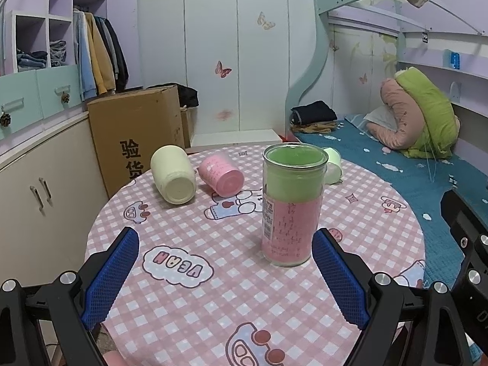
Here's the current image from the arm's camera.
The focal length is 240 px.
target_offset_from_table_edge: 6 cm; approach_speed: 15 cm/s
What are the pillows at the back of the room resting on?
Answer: The pillows are resting on the bed with the teal cover.
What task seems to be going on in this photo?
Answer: The gripper seems to be handling or stacking cups on a table.
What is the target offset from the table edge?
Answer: The target offset from the table edge is 6 cm.
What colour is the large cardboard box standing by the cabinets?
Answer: Brown
How wide is the cream cup located at (174,179) where the fingers would close on it (millimeters)? Use a full sentence.
Answer: Edge to edge, the cream cup located at (174,179) spans 72 mm.
